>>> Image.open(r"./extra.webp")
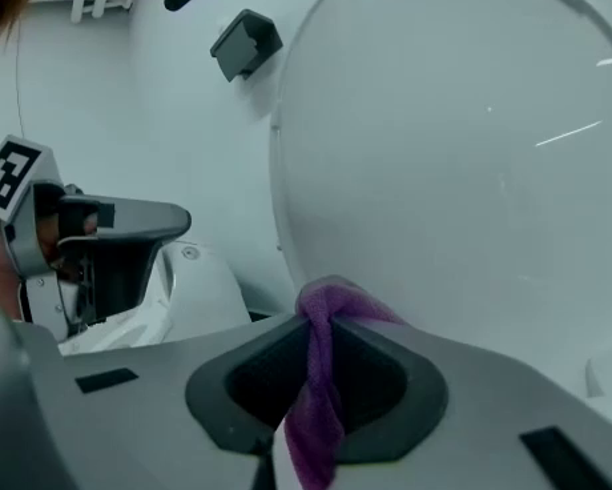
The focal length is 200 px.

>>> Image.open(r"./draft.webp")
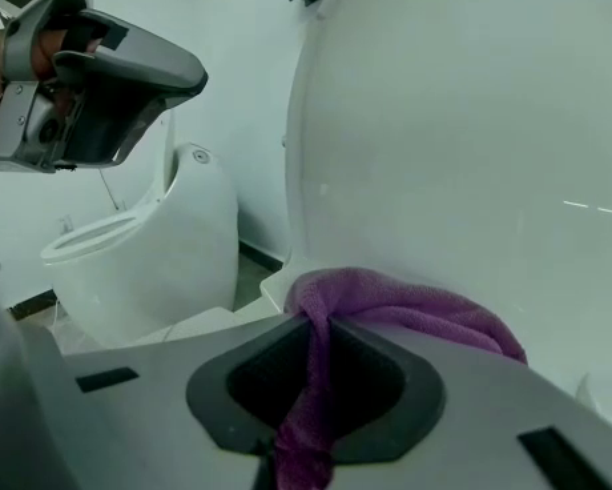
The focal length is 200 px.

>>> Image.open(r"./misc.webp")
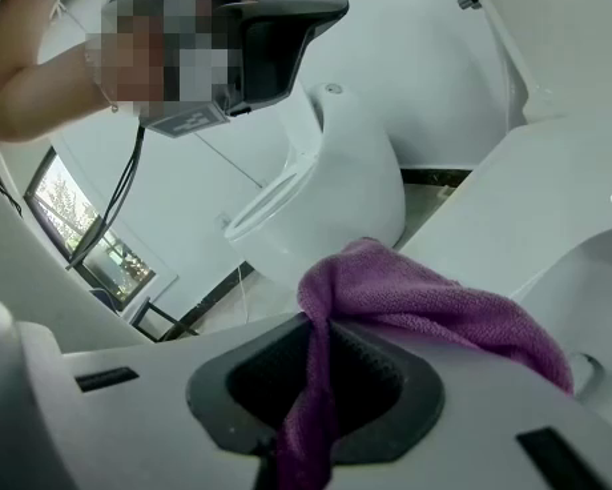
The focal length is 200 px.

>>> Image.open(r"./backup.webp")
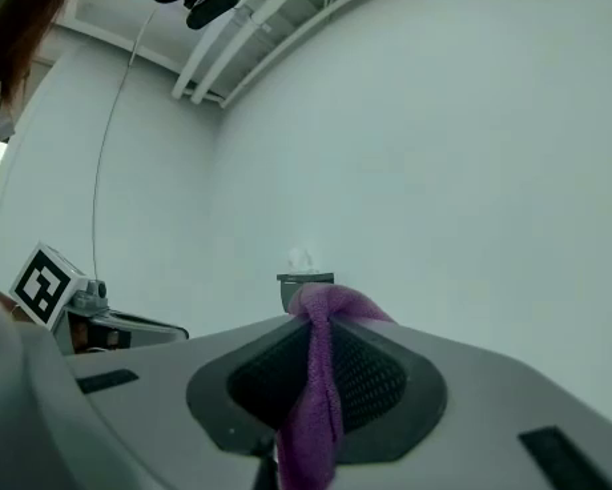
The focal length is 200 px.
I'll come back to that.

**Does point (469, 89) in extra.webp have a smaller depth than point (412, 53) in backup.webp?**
yes

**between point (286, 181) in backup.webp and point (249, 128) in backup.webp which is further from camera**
point (249, 128) in backup.webp

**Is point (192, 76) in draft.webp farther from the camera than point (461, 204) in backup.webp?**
no

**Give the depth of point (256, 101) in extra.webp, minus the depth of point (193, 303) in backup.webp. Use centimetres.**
-87.4 centimeters

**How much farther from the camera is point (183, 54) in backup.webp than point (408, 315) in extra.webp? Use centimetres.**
97.5 centimeters

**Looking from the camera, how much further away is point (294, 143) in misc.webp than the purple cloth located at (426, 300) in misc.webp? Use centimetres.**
68.4 centimeters

